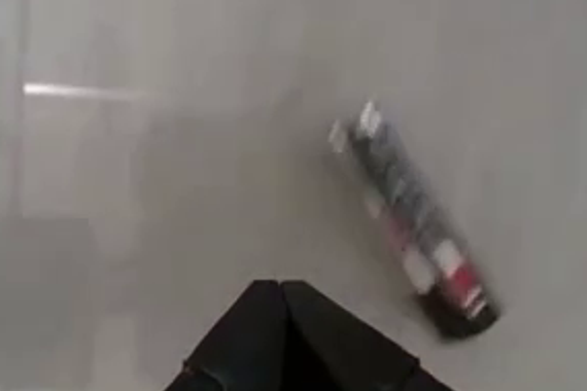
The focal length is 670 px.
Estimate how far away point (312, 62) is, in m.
0.135
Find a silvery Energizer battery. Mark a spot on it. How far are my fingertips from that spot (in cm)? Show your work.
Where the fingertips would meet: at (274, 311), depth ≈ 10.9 cm
Silvery Energizer battery: at (458, 297), depth ≈ 12.6 cm
Forward = object depth - fingertip depth = 12.6 - 10.9 = 1.7 cm
Right of the fingertips ≈ 3.6 cm
Down from the fingertips ≈ 0.0 cm
Distance = √(forward² + right² + down²) = √(1.7² + 3.6² + 0.0²) = 4.0 cm
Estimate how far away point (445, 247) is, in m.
0.128
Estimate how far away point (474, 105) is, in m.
0.135
